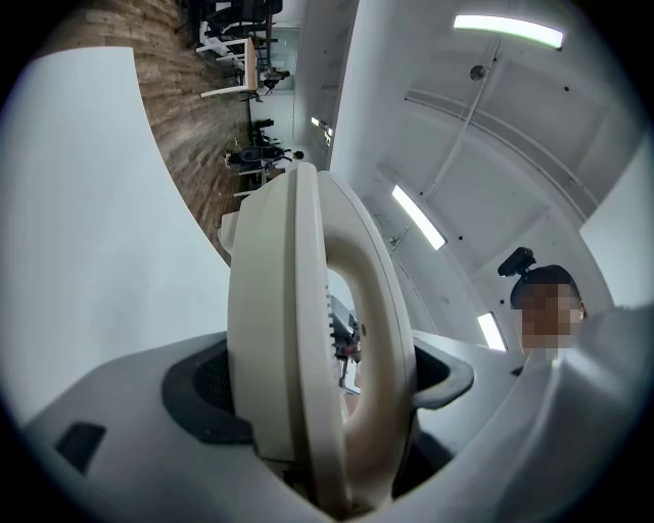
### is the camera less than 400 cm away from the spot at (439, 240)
yes

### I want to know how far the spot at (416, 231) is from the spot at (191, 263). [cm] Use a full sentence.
The actual distance between the spot at (416, 231) and the spot at (191, 263) is close to 275.9 cm.

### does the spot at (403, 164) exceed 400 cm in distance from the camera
no

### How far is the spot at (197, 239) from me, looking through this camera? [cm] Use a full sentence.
The distance from the camera to the spot at (197, 239) is 38.6 cm.

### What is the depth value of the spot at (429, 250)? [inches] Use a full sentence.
In this image, the depth of the spot at (429, 250) is roughly 85.0 in.

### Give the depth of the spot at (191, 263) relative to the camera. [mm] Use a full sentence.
In this image, the depth of the spot at (191, 263) is roughly 345 mm.

